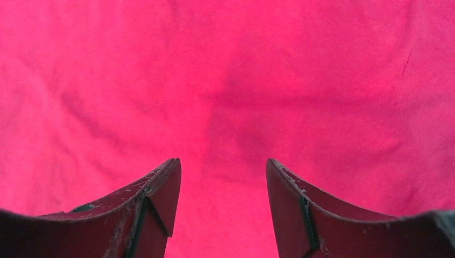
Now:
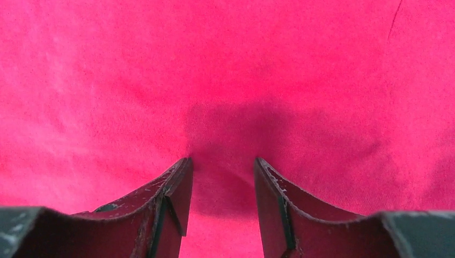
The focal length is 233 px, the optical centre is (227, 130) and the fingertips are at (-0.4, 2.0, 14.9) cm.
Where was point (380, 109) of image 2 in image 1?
[393, 120]
